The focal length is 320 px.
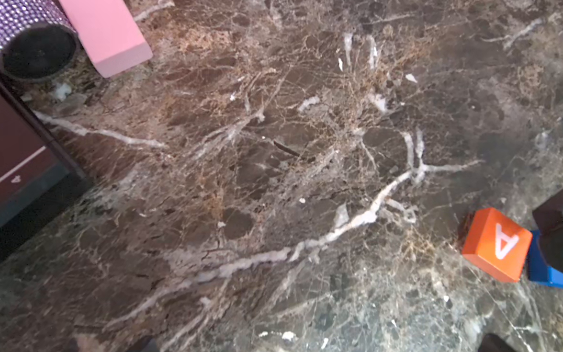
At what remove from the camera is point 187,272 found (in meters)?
0.174

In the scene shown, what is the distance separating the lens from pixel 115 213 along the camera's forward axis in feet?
0.586

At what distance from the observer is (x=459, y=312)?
0.178 m

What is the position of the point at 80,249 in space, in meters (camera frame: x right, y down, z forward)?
(-0.099, 0.034, 0.174)

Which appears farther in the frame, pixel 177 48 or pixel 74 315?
pixel 177 48

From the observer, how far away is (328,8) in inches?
8.55

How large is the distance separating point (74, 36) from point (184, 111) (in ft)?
0.202

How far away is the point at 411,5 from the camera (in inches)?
8.82

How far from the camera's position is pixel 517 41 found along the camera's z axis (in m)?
0.225

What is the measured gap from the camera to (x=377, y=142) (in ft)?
0.650

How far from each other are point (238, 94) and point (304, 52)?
0.167 feet

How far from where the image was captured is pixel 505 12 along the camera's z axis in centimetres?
23.0

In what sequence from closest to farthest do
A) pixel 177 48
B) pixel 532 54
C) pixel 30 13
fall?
1. pixel 30 13
2. pixel 177 48
3. pixel 532 54

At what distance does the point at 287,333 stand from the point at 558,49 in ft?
0.909

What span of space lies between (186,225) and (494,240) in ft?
0.567

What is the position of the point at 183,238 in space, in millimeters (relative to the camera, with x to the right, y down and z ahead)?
(-51, 31, 178)

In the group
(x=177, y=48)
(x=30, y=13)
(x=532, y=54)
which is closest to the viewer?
(x=30, y=13)

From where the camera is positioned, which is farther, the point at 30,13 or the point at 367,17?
the point at 367,17

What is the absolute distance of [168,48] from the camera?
20.1 cm

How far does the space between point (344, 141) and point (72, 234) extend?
0.153m

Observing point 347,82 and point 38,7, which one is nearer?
point 38,7

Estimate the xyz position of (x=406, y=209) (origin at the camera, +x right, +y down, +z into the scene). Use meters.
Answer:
(0.077, 0.019, 0.190)
